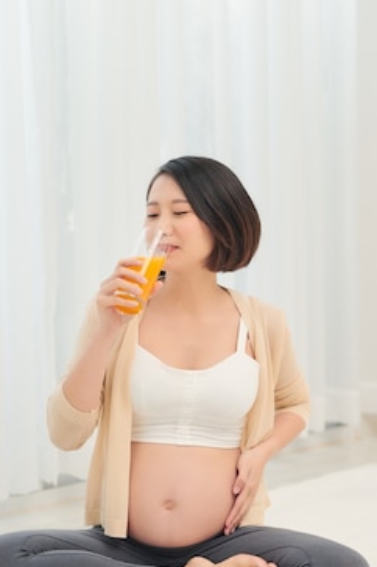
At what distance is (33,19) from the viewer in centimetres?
254

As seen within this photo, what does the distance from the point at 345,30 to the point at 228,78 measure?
1.96ft

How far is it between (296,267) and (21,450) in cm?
110

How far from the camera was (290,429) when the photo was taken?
5.86 ft

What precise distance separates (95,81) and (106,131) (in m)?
0.13

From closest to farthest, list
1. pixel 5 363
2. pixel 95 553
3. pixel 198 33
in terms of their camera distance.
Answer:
pixel 95 553, pixel 5 363, pixel 198 33

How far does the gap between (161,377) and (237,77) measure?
170cm

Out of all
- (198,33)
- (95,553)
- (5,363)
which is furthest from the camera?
(198,33)

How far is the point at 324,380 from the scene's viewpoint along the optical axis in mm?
3402

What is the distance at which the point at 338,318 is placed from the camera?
136 inches

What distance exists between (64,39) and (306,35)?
3.10 feet

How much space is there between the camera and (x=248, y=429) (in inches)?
68.7

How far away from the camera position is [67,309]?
271 centimetres

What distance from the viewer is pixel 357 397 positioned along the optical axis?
3.41 metres

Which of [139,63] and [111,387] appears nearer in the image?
[111,387]

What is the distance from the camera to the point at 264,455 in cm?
171

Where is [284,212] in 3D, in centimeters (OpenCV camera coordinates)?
(29, -21, 320)

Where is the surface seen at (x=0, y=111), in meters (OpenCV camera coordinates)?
(-0.44, -0.40, 2.52)

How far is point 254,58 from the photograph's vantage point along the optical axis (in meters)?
3.11

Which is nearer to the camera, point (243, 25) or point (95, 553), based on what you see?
point (95, 553)

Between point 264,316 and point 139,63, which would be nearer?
point 264,316

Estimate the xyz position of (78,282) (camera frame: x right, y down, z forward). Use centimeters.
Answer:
(-28, 0, 269)

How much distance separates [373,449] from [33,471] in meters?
1.24
